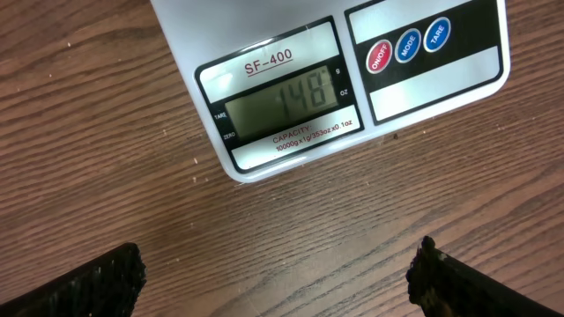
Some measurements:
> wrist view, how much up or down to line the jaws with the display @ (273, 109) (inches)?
Jog 1.3 in up.
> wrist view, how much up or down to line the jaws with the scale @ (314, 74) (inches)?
Jog 1.9 in up.
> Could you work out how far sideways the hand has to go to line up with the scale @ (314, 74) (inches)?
My estimate is 0.6 in right.
